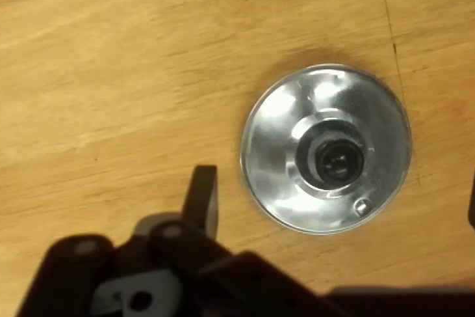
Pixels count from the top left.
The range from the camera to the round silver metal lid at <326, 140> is 24 cm.
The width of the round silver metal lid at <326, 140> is 9 cm.
